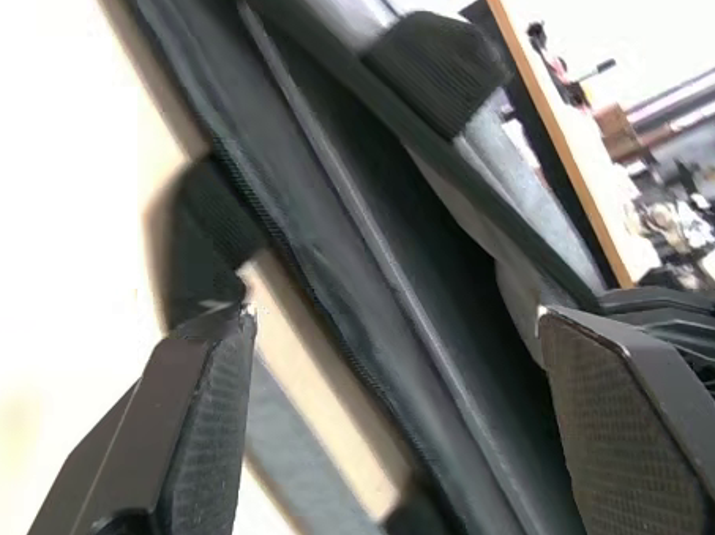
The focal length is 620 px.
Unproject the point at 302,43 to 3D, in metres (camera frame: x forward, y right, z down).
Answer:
(0.197, -0.018, -0.072)

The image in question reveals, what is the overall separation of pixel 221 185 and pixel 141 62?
5.2 centimetres

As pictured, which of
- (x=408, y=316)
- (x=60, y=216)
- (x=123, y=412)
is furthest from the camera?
(x=408, y=316)

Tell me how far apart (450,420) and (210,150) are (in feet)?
0.38

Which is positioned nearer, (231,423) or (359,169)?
(231,423)

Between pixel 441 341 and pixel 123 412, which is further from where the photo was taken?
pixel 441 341

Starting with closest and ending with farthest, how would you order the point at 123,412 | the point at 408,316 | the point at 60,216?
the point at 123,412, the point at 60,216, the point at 408,316

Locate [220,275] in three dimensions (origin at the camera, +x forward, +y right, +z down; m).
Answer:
(0.168, -0.037, 0.002)

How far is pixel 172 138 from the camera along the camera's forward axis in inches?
7.36

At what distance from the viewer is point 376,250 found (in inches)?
7.70

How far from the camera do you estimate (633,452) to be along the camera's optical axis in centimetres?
7.2

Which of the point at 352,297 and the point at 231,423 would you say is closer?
the point at 231,423

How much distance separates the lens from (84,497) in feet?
0.19

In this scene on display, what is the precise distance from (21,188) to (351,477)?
0.395 feet

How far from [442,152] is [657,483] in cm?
14.5

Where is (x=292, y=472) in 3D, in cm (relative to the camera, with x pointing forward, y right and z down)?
(16.4, -1.7, 5.4)

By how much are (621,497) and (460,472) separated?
135 millimetres

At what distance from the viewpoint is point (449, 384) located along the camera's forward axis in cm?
20.5

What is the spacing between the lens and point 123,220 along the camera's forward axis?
160 millimetres

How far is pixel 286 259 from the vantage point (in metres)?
0.18

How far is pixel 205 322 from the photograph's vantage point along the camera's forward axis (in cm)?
8.9

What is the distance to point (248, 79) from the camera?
7.17 inches
